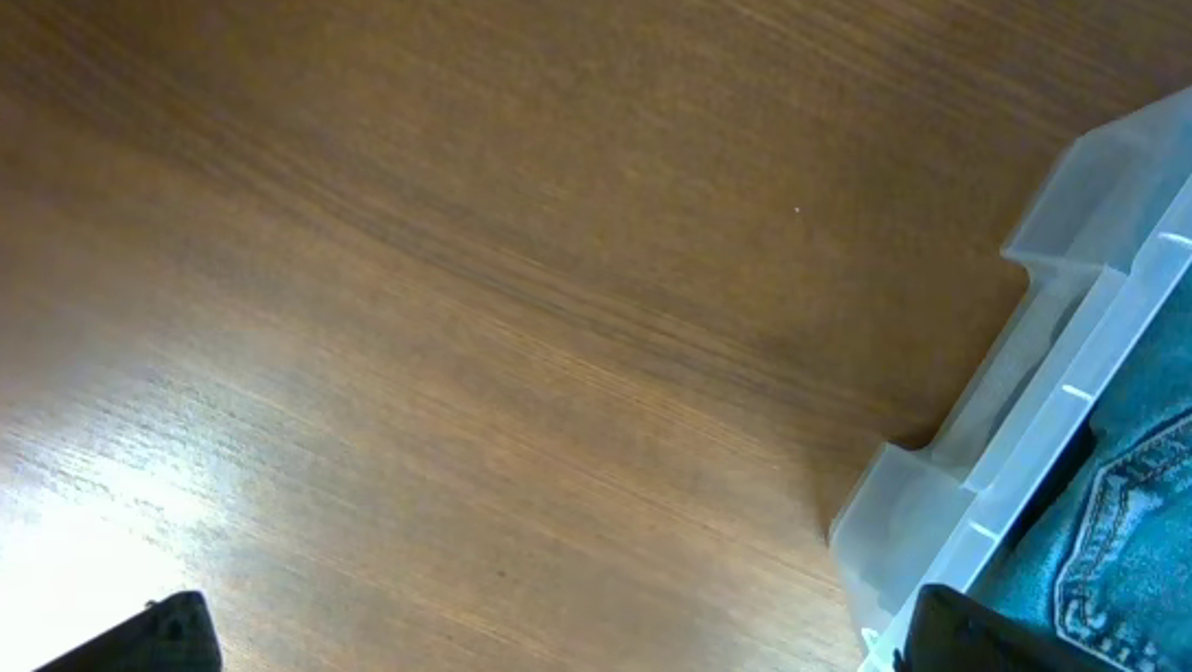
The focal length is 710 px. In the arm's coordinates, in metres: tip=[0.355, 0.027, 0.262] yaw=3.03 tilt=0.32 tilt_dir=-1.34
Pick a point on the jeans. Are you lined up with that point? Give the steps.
Jeans: at (1182, 550)
Spot straight below the gripper: (626, 362)
Offset right in the picture ~ 0.186 m
Offset up in the picture ~ -0.041 m
Picture right, in the arm's axes = (cos(yaw), sin(yaw)) = (cos(3.03), sin(3.03)) = (-0.994, 0.111)
Picture up, in the arm's axes = (-sin(yaw), cos(yaw)) = (-0.111, -0.994)
Move = offset right * picture right + offset up * picture up = 0.186 * (-0.994, 0.111) + (-0.041) * (-0.111, -0.994) = (-0.180, 0.061) m
New position = tip + move = (0.355, 0.027) + (-0.180, 0.061) = (0.175, 0.088) m
Distance to move = sqrt((-0.180)**2 + 0.061**2) = 0.190 m
Lined up (within 0.02 m)? 0.190 >= 0.02, so no
